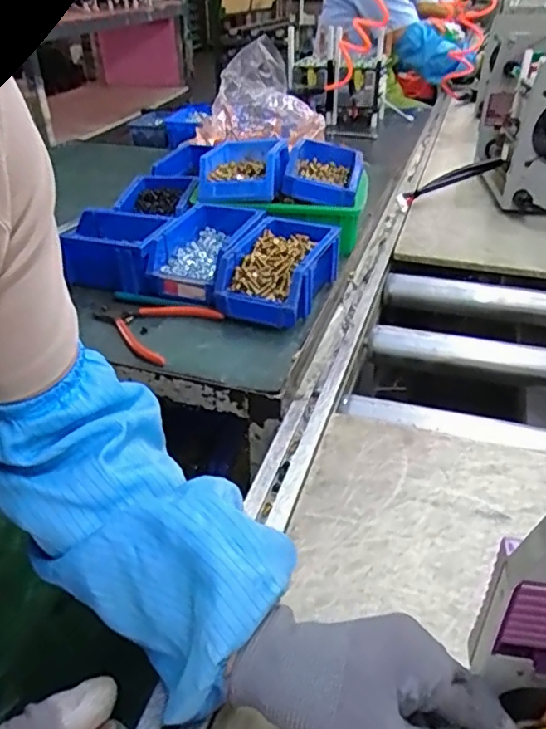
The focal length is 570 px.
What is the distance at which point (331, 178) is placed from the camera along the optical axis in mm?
890

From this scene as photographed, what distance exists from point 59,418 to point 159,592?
10.9 cm

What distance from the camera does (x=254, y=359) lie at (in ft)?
2.011

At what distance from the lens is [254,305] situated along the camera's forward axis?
64.0 centimetres

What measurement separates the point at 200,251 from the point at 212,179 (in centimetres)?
11.7

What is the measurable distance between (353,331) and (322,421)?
174 mm

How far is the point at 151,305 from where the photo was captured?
2.256 feet

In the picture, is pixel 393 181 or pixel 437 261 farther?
pixel 393 181

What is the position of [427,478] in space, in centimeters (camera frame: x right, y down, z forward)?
(13.3, 9.8, 49.0)

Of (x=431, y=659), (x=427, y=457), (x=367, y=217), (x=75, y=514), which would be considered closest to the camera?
(x=431, y=659)

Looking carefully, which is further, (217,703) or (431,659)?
(217,703)

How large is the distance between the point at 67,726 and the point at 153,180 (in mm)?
814

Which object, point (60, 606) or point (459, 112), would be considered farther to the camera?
point (459, 112)

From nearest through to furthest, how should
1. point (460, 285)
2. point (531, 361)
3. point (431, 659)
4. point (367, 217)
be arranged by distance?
point (431, 659) → point (531, 361) → point (460, 285) → point (367, 217)

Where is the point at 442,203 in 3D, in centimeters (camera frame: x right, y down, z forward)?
(30.9, -29.2, 103.7)

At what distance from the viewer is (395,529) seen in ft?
1.462

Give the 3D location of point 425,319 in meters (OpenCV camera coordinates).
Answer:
(0.219, -0.065, 0.819)

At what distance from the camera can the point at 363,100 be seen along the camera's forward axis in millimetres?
1492

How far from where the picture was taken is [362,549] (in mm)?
432

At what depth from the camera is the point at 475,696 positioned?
0.857 ft

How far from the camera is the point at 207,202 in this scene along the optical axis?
0.796 metres

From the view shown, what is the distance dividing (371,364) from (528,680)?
1.540ft

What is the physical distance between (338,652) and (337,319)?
0.481 m
